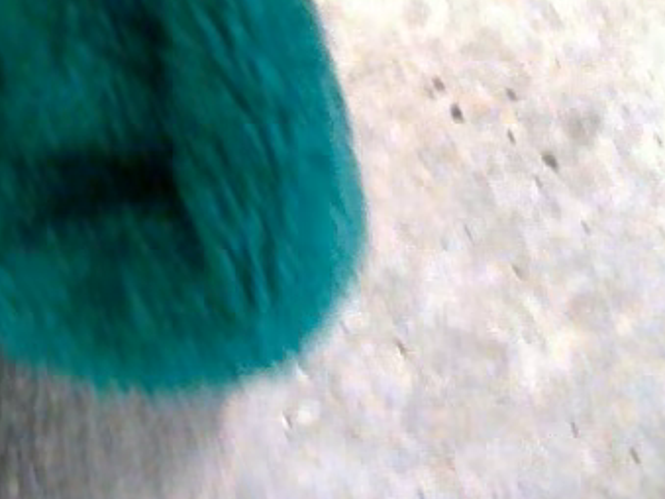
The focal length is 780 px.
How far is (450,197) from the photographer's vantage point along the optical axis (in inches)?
21.55

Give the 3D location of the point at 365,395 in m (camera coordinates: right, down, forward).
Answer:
(0.024, 0.105, 0.568)

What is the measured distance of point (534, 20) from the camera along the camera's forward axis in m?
0.530

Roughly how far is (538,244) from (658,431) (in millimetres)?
165

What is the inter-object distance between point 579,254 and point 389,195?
14.1cm

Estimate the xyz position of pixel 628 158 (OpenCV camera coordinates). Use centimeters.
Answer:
(20.6, -6.4, 54.7)

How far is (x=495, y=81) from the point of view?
53.6cm

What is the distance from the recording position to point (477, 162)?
0.544 m

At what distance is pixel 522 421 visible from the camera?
1.885 feet

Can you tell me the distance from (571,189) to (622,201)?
1.46 inches

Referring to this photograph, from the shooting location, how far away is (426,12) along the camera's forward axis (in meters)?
0.527

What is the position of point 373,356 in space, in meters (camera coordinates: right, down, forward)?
(0.029, 0.076, 0.564)

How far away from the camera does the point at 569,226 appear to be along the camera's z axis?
55.4 centimetres

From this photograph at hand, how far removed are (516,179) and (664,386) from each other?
18.6 cm

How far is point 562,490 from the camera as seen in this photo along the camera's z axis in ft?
1.916

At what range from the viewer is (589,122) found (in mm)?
543

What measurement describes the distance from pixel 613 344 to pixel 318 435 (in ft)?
0.726

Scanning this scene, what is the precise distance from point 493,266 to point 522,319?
0.145 feet
